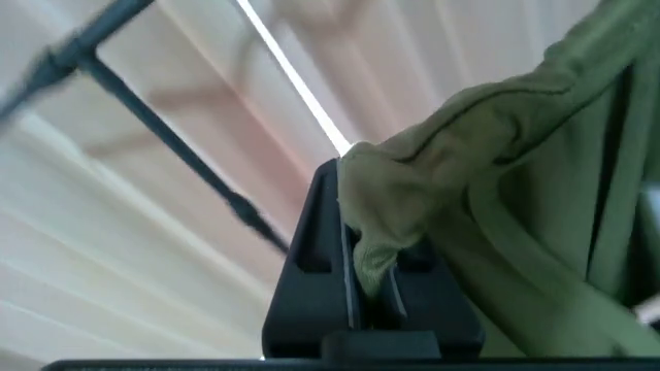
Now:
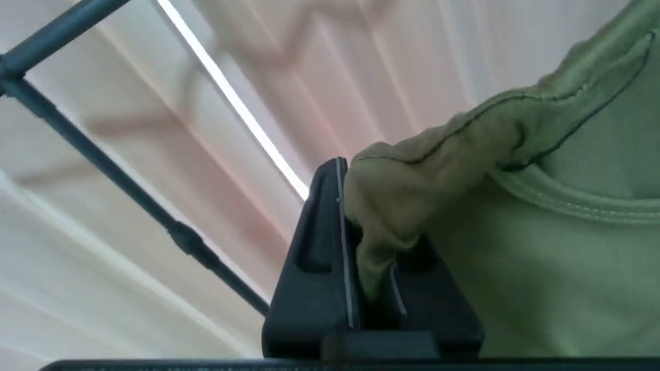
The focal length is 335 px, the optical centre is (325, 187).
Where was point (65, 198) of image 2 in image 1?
[131, 168]
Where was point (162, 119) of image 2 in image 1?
[218, 90]
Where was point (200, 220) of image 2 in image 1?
[253, 191]
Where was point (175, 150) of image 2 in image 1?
[230, 122]
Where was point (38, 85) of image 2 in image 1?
[108, 60]
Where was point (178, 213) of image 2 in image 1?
[234, 184]
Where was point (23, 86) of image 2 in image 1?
[95, 61]
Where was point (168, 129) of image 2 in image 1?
[223, 101]
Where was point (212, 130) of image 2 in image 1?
[266, 101]
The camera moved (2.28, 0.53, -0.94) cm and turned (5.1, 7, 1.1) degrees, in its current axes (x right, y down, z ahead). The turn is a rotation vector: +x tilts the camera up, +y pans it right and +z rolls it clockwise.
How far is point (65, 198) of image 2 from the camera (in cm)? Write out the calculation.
Match in image 1: (131, 168)
Lens distortion: small
With the camera's turn undone = (131, 168) rotated by (-5.1, -7, -1.1) degrees = (72, 202)
Parallax in x = 72 − 65 = 7 px, too small to triangulate
Depth by eye ≈ 60.1 cm
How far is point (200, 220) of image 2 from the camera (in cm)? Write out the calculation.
Match in image 1: (253, 191)
Lens distortion: small
With the camera's turn undone = (253, 191) rotated by (-5.1, -7, -1.1) degrees = (209, 223)
Parallax in x = 209 − 200 = 9 px, too small to triangulate
Depth by eye ≈ 67.9 cm
